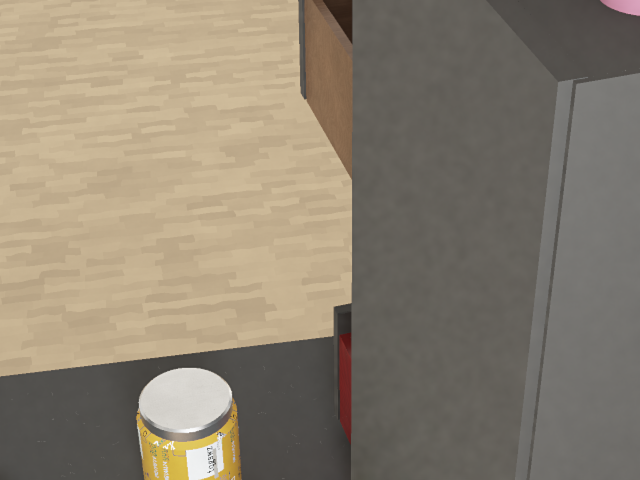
Please tell me the depth of the surface at (493, 197) as seen from the camera. Give it in inches.
28.8 in
How much is the distance from the jar located at (188, 427) to the surface at (277, 99)? Give it in inches.
79.3 in
What's the z-distance of the jar located at (188, 427) from the camera? Give it in inches.
45.4 in
Camera distance of the surface at (277, 99)? Give it in inches.
122.3 in
Check whether the distance from the camera to the surface at (158, 378) exceeds 100 in.
No
More than 81 in between the camera and the surface at (359, 451)?
No
